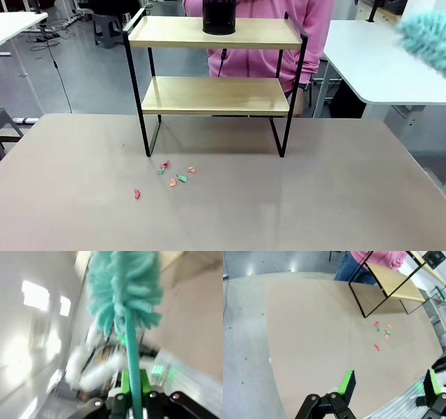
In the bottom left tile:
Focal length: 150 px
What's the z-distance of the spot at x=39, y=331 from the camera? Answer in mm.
Estimated at 3010 millimeters.

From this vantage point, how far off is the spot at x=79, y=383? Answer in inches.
40.5 inches, roughly.

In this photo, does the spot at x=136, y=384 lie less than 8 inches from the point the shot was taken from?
yes

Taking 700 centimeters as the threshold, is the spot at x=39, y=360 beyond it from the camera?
no

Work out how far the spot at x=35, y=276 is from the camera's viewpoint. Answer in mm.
Around 2471 millimeters.

